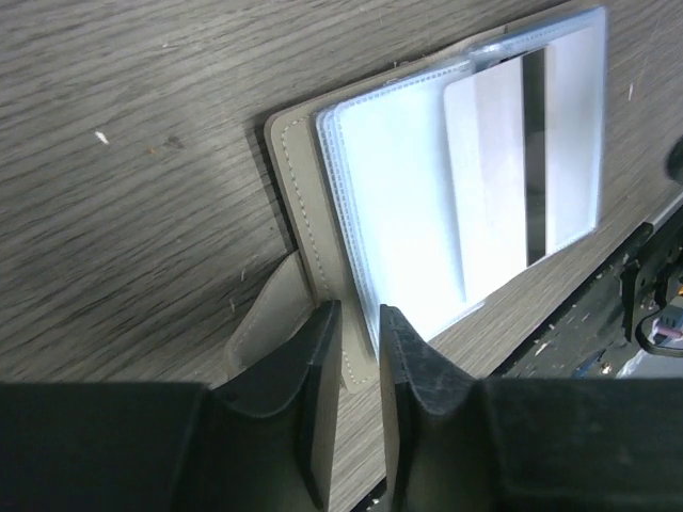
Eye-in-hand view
Quick check: how far is the spot at x=418, y=274 from the spot at x=677, y=340?
[A] 0.190 m
[B] 0.733 m
[C] 1.439 m
[D] 0.373 m
Answer: [D] 0.373 m
Figure out whether the spot at x=215, y=201 or the spot at x=418, y=274 is nearer the camera.
[A] the spot at x=215, y=201
[B] the spot at x=418, y=274
Answer: [A] the spot at x=215, y=201
Distance from the spot at x=512, y=70 to the spot at x=215, y=201?
[A] 0.110 m
[B] 0.066 m
Answer: [A] 0.110 m
Is the spot at x=618, y=211 in front of the spot at x=62, y=140, as seen from the camera?
[A] No
[B] Yes
Answer: [A] No
Please report the distance between the lens and the spot at x=232, y=313.
[A] 0.134 m
[B] 0.868 m
[C] 0.466 m
[D] 0.250 m
Answer: [A] 0.134 m
The spot at x=677, y=340 vs the spot at x=512, y=70: is the first one farther from the camera?
[A] Yes
[B] No
Answer: [A] Yes
